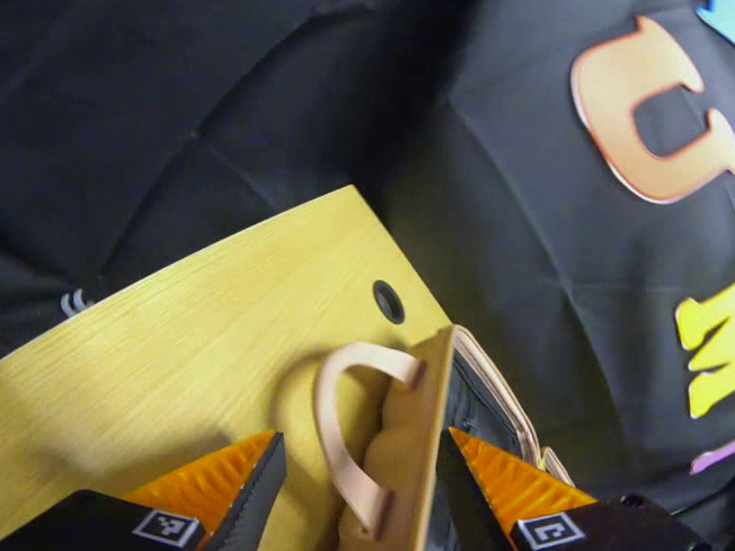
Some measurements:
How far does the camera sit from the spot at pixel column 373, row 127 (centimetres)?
41.8
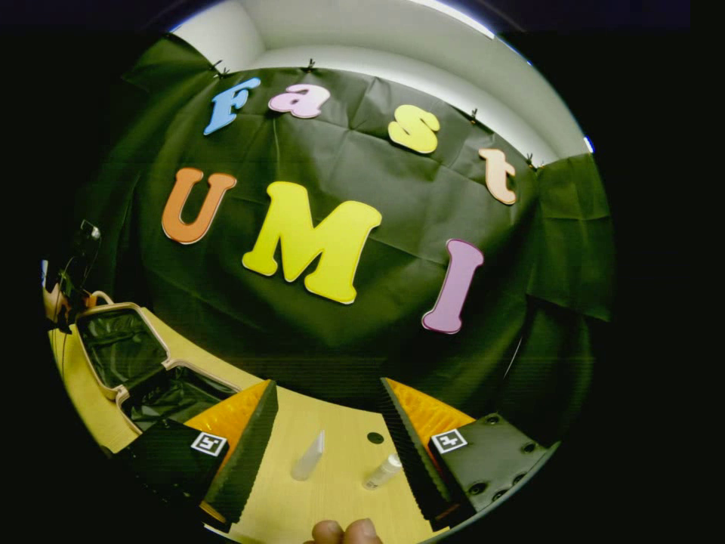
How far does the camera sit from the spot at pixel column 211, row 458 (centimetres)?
4.5
